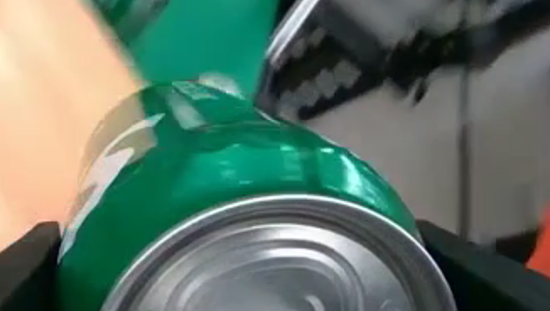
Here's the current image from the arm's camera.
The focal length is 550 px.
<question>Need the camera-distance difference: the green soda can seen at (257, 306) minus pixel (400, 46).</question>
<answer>I'd say -86.0 cm.</answer>
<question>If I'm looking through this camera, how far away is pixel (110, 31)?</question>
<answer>Roughly 52.7 cm.</answer>
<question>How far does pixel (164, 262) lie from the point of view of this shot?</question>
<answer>Roughly 6.6 cm from the viewpoint.</answer>
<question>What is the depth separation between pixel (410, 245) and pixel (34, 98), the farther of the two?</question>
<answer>About 28.2 cm.</answer>
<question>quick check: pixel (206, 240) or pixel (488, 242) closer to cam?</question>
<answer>I'd say pixel (206, 240).</answer>
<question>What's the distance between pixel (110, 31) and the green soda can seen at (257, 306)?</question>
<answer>The distance is about 50.6 cm.</answer>
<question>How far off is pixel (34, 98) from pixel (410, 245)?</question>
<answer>Estimated: 33.9 cm.</answer>
